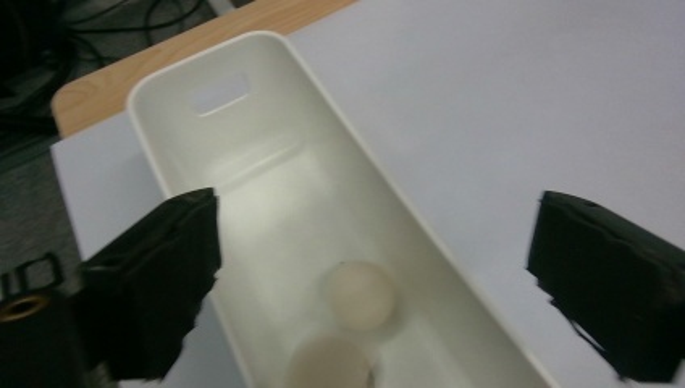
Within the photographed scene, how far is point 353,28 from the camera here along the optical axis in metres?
0.350

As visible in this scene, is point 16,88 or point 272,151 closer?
point 272,151

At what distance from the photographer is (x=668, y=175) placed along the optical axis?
262mm

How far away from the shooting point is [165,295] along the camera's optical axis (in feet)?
0.218

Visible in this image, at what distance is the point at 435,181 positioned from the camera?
0.884 feet

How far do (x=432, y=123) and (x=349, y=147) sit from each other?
0.417ft

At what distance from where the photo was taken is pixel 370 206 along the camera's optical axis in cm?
22.2

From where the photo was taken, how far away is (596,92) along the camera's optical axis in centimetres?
29.9

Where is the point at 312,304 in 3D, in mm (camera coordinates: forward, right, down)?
(234, -20, 73)

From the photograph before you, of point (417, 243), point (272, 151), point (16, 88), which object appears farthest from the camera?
point (16, 88)

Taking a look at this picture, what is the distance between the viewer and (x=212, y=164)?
0.892ft

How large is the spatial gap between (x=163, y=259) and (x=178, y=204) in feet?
0.057

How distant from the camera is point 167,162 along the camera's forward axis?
0.685ft

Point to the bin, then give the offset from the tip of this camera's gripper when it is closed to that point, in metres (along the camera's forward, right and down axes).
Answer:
(267,42), offset (0.104, -0.056, -0.102)

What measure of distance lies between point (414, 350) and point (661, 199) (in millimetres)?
212

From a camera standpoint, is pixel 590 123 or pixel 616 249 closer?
pixel 616 249

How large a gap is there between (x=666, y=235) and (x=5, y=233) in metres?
1.490

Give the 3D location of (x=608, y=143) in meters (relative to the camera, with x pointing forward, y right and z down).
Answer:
(0.277, 0.211, -0.041)
